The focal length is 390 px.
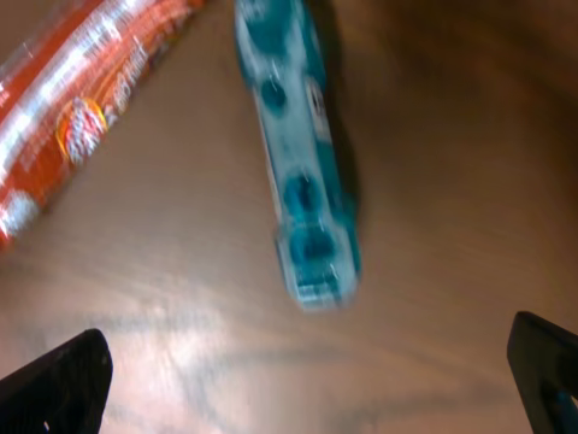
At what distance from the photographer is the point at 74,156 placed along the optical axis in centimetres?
21.7

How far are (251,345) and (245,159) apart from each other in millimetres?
111

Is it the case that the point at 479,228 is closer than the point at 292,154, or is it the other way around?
the point at 292,154

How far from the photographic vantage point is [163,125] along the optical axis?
0.743 feet

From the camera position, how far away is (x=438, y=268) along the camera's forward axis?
23.5cm

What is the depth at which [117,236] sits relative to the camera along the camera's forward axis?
9.02 inches

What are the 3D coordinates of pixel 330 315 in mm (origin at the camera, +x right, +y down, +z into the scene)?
(25, 59, 236)

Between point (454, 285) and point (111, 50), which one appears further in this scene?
point (454, 285)

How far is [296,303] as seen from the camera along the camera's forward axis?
0.235m

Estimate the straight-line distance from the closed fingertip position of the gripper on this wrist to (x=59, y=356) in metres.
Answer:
0.051

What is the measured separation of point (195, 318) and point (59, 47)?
6.37 inches

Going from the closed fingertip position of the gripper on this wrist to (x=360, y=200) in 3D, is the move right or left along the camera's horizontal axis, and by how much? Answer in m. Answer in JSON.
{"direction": "right", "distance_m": 0.040}

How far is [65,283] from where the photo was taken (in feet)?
0.755

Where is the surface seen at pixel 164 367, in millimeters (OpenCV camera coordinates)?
(-74, 90, 235)

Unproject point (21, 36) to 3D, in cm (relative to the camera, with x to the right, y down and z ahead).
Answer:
(-15.0, -10.1, 22.1)

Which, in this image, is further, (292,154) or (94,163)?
(94,163)

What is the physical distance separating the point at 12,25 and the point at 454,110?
0.258 m

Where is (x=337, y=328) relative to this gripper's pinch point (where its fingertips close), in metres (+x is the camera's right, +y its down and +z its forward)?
(0.027, 0.033, 0.141)

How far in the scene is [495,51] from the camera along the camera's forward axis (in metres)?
0.229

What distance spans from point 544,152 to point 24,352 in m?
0.333

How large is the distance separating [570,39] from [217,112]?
0.217 m

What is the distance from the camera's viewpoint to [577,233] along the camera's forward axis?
0.237 metres

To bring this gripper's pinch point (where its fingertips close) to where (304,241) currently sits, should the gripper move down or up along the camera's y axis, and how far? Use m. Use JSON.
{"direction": "up", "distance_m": 0.022}

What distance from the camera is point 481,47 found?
228mm

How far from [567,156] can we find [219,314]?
23.3 cm
